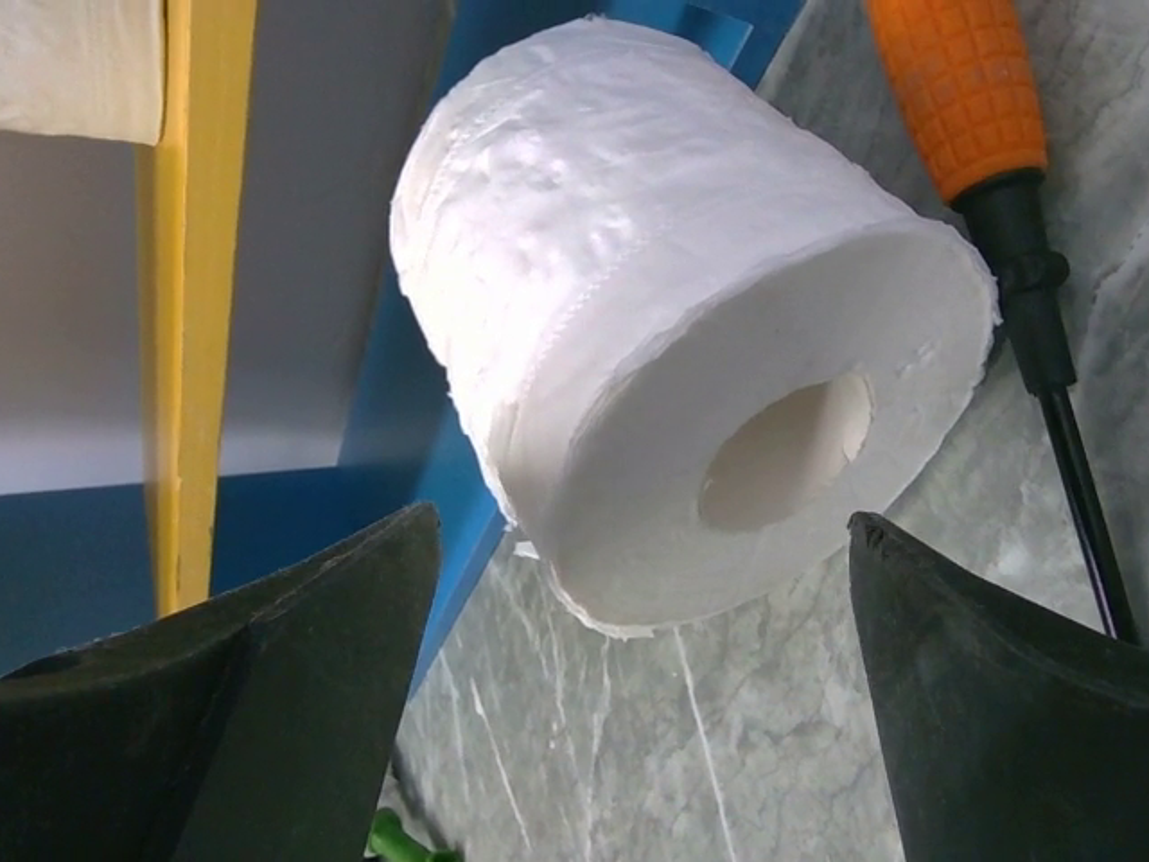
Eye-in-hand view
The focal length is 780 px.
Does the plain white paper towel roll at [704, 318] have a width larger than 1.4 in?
yes
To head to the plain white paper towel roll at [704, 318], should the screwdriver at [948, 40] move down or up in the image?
down
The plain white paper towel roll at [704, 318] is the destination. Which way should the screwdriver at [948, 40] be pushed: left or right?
left
